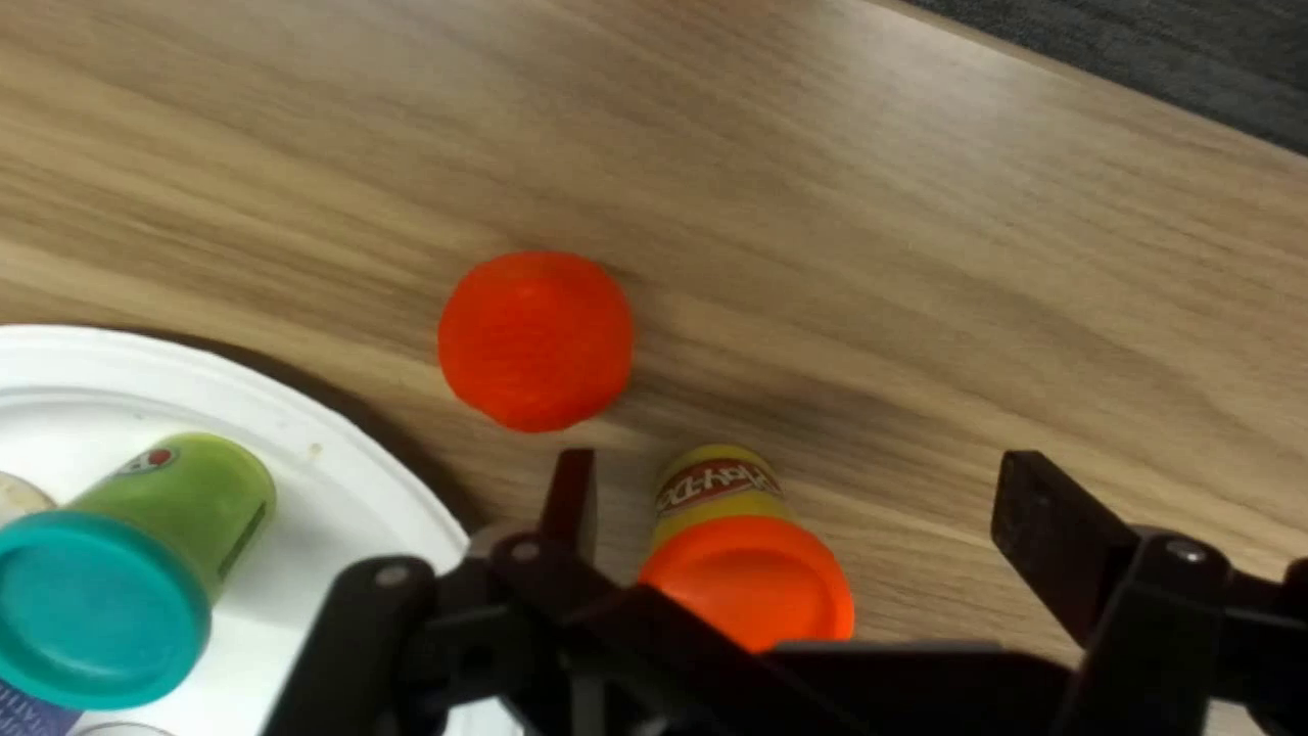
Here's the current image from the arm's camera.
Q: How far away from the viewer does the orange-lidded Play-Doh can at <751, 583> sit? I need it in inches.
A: 6.5 inches
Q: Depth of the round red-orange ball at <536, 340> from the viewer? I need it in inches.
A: 6.2 inches
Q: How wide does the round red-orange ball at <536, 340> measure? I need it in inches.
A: 1.7 inches
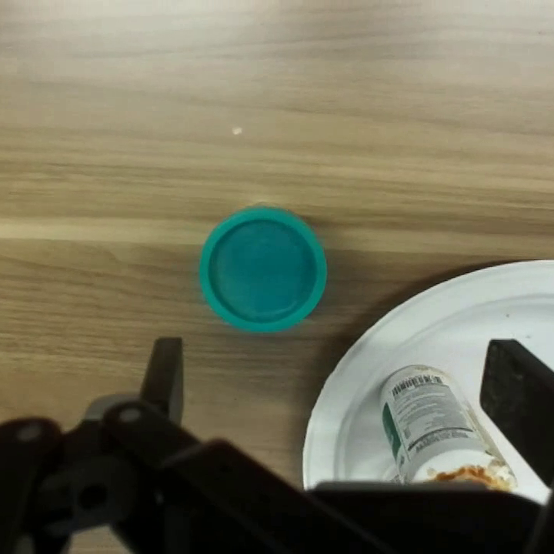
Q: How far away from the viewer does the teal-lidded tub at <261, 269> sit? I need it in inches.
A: 8.9 inches
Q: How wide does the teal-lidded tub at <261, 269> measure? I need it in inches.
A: 2.0 inches
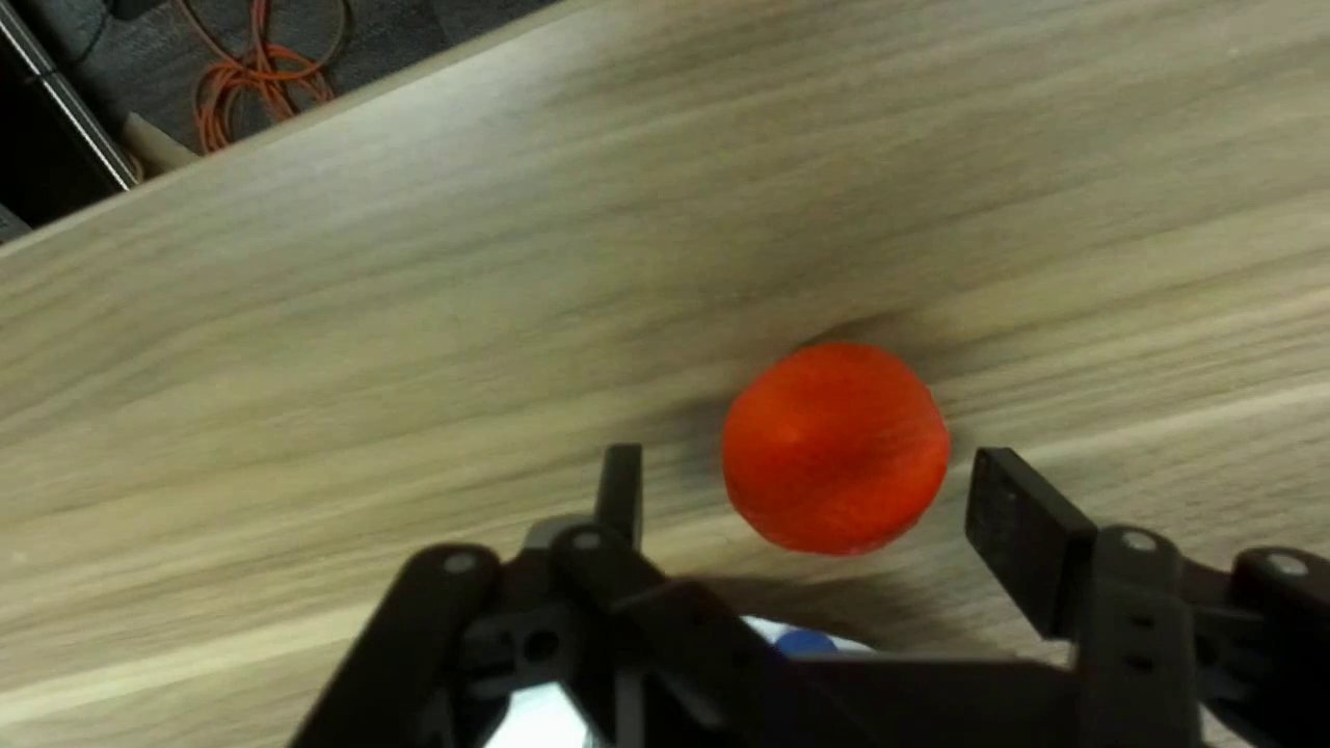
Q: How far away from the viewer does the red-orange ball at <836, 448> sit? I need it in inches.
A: 5.3 inches
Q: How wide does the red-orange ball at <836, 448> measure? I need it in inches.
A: 1.7 inches
